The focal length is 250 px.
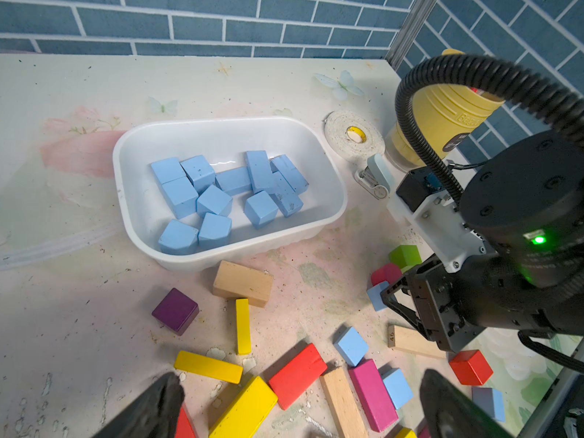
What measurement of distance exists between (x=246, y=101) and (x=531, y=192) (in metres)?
0.424

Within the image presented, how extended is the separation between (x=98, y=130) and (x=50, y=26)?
0.562 ft

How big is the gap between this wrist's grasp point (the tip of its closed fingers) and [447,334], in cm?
15.6

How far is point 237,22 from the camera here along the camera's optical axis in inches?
18.81

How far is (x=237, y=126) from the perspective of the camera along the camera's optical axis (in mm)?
323

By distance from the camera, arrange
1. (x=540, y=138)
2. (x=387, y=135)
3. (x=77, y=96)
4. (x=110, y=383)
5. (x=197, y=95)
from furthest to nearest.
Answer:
(x=387, y=135)
(x=197, y=95)
(x=77, y=96)
(x=110, y=383)
(x=540, y=138)

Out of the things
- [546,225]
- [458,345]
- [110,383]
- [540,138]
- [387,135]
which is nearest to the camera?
[546,225]

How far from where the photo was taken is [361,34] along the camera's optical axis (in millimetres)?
624

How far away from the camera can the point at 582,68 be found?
17.22 inches

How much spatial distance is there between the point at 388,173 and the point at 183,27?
41.9 centimetres

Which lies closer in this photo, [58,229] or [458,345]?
[458,345]

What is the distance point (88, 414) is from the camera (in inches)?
7.91

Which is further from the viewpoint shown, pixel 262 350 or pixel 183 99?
pixel 183 99

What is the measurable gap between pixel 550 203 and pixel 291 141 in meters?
0.304

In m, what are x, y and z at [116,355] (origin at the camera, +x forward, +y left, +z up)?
(0.225, 0.162, -0.119)

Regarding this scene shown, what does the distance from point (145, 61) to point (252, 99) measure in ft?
0.573

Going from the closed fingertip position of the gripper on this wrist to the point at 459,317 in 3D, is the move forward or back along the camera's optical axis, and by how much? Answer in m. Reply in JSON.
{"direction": "forward", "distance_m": 0.097}

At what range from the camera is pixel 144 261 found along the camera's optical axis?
0.272 meters

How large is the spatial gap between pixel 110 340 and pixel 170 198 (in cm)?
14.3

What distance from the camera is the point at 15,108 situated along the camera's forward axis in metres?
0.320

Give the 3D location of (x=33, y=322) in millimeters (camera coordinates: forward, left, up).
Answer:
(223, 232, -87)

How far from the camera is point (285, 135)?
356 mm

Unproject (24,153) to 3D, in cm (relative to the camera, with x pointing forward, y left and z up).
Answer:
(29.5, 30.4, 6.9)

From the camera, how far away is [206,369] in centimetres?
21.5

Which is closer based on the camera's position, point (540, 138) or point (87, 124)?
point (540, 138)

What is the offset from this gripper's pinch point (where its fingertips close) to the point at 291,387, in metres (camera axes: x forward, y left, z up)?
(0.143, 0.004, -0.101)

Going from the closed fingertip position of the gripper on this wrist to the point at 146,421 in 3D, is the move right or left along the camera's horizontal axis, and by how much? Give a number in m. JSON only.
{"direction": "left", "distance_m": 0.046}
